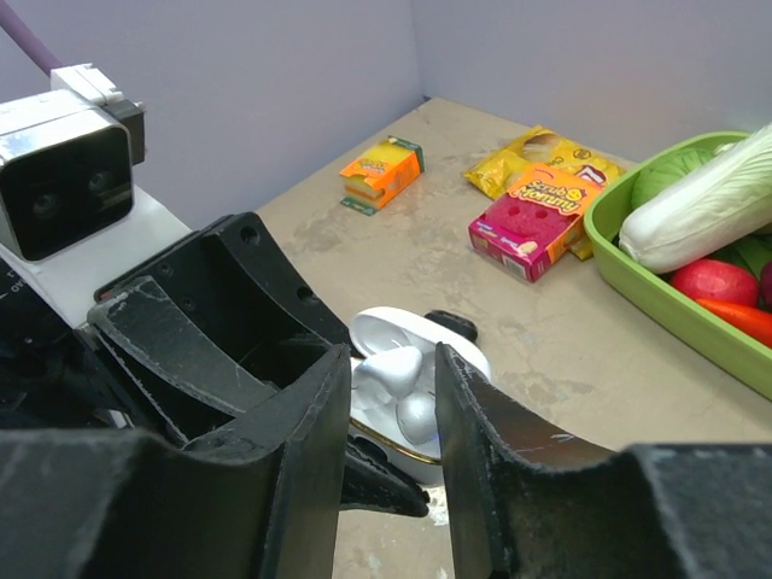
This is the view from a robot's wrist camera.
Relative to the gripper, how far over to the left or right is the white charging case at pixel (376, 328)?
Left: 0.5cm.

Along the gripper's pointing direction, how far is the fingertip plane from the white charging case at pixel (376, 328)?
About 1.2cm.

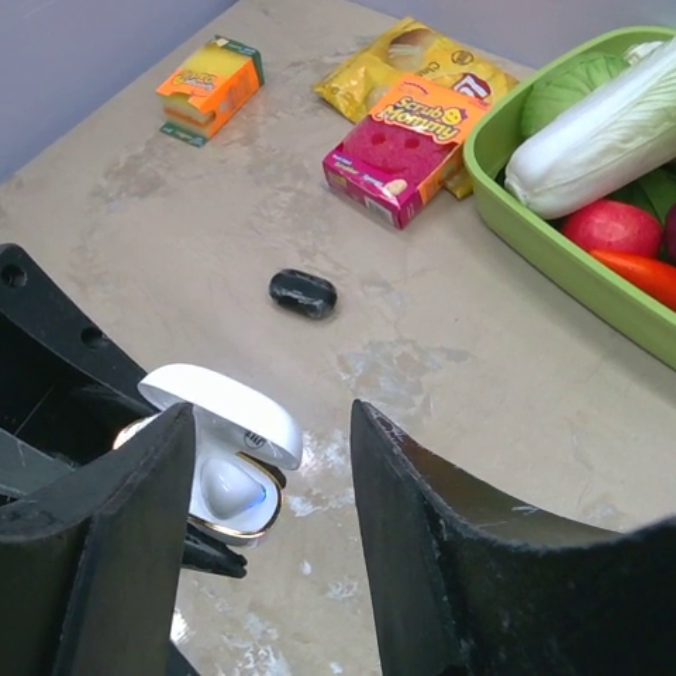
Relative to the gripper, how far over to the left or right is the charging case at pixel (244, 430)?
Left: 0.7cm.

